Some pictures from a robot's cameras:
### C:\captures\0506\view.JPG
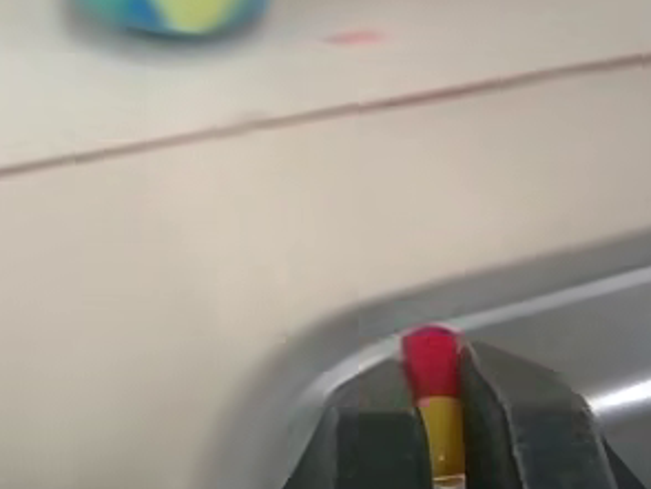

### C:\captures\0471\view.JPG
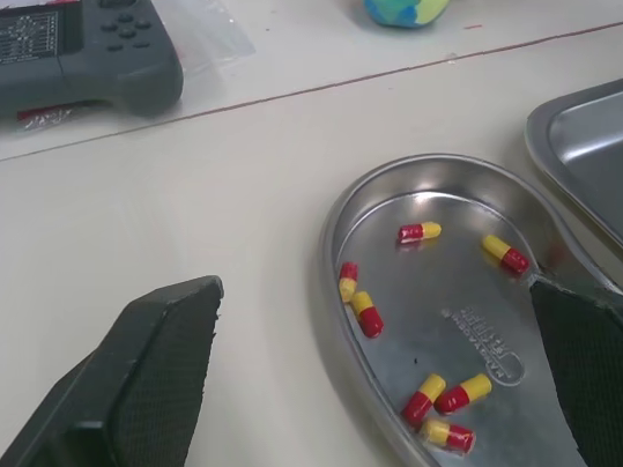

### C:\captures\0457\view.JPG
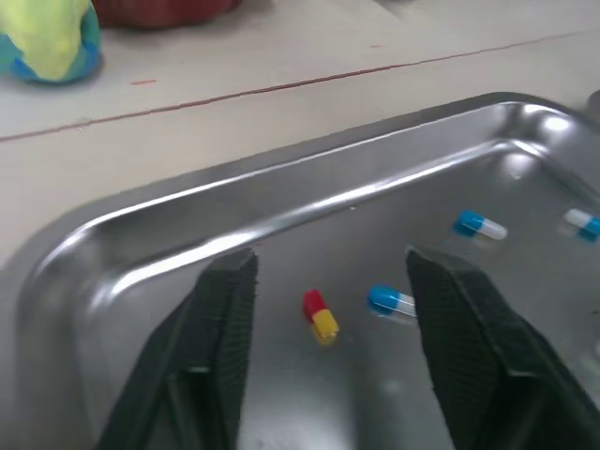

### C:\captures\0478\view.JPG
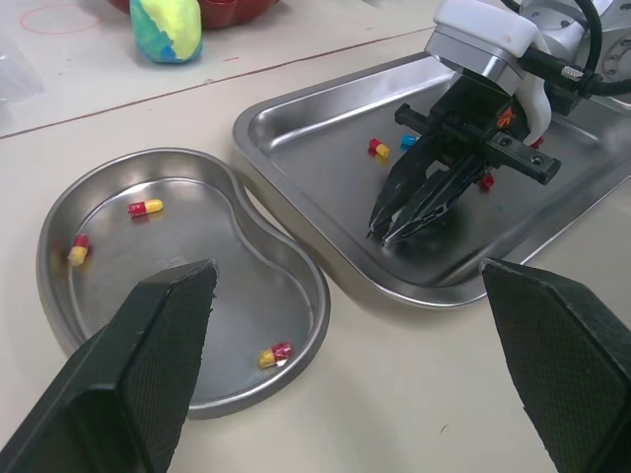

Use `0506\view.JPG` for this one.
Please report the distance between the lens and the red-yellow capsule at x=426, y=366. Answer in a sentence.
Relative to the camera, the red-yellow capsule at x=426, y=366 sits at a depth of 99 millimetres.
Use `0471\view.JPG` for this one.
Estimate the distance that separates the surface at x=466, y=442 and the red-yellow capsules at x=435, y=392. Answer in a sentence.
The vector from the surface at x=466, y=442 to the red-yellow capsules at x=435, y=392 has a length of 19 millimetres.
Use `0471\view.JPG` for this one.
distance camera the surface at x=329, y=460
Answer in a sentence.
The camera sees the surface at x=329, y=460 at a depth of 147 millimetres.
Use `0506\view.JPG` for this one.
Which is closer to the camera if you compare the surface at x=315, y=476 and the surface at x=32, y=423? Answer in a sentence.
The nearer to the camera, of the surface at x=315, y=476 and the surface at x=32, y=423, is the surface at x=315, y=476.
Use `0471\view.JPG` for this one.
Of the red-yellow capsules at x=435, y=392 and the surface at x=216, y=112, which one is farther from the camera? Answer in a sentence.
Of the surface at x=216, y=112 and the red-yellow capsules at x=435, y=392, the one sitting further away is the surface at x=216, y=112.
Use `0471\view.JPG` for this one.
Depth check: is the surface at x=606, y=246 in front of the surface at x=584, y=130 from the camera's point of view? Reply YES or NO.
YES
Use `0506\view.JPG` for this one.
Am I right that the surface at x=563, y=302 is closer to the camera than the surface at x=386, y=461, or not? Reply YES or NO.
NO
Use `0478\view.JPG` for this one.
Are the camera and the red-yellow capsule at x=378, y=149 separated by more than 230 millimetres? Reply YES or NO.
YES
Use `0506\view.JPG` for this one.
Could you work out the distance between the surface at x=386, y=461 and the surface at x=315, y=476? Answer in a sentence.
The distance from the surface at x=386, y=461 to the surface at x=315, y=476 is 6 millimetres.
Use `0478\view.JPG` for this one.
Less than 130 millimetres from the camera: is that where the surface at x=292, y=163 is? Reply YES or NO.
NO
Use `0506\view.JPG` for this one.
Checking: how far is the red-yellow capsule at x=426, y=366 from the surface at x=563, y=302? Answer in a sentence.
Between the red-yellow capsule at x=426, y=366 and the surface at x=563, y=302, the distance is 84 millimetres.
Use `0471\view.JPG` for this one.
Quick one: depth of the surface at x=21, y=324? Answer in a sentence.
The surface at x=21, y=324 lies at roughly 182 millimetres from the camera.
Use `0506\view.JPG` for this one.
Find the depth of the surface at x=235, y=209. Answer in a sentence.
The distance between the lens and the surface at x=235, y=209 is 216 millimetres.
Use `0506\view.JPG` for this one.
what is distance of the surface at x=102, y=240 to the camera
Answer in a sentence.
The photo places the surface at x=102, y=240 at a depth of 208 millimetres.
